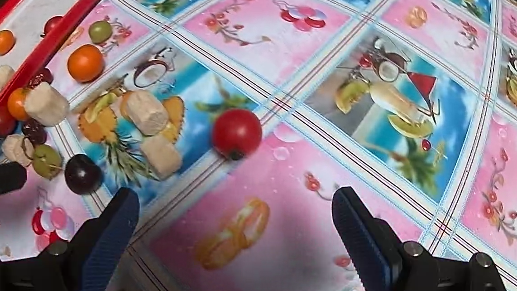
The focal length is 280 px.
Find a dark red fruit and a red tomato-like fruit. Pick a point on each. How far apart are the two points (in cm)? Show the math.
Dark red fruit: pixel (2, 120), depth ≈ 19.7 cm
Red tomato-like fruit: pixel (238, 128), depth ≈ 16.1 cm
Gap in the image plane ≈ 22.3 cm
Depth gap = 19.7 − 16.1 = 3.6 cm
Distance = √(gap in the image plane² + depth gap²) = √(22.3² + 3.6²) = 22.6 cm
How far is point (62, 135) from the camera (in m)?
0.21
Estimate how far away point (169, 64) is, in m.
0.24
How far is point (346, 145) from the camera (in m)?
0.17
